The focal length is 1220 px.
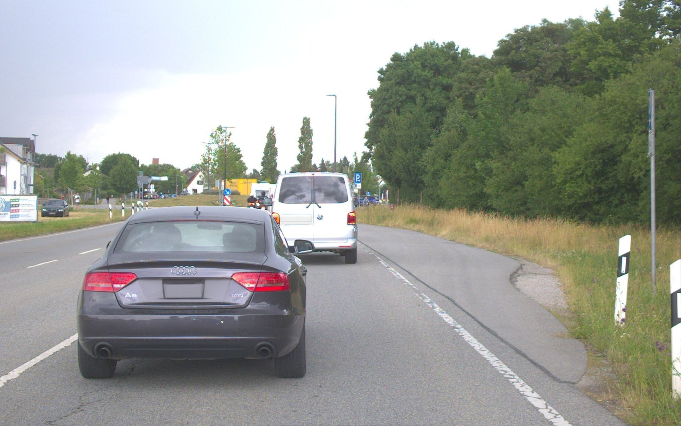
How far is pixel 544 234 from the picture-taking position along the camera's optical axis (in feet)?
113

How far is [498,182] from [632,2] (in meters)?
12.7

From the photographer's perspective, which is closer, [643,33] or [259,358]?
[259,358]

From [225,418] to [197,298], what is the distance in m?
1.04

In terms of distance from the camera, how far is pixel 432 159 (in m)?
73.5

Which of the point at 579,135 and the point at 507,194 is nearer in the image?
the point at 579,135

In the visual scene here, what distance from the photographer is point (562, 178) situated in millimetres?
48249

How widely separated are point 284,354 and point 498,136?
50285 millimetres

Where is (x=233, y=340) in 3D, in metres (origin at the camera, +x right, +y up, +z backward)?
(-0.76, -0.95, -8.83)

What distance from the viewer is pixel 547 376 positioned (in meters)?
10.2

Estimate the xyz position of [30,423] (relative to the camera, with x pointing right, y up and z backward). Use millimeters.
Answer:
(-2139, -1482, -8439)

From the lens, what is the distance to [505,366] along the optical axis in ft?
35.2

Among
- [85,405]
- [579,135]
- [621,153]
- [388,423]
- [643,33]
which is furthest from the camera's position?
[643,33]

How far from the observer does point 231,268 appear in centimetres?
901

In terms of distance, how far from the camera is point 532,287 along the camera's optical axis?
20.8 metres

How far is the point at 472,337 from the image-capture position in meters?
12.9

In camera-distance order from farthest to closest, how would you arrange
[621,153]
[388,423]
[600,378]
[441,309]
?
1. [621,153]
2. [441,309]
3. [600,378]
4. [388,423]

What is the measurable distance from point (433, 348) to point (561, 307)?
5.49 metres

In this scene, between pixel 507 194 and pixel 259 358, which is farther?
pixel 507 194

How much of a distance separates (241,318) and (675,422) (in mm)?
3102

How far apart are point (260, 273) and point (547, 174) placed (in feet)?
141

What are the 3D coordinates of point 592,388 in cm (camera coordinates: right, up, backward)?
(206, -144, -981)

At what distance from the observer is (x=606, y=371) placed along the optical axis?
1051cm
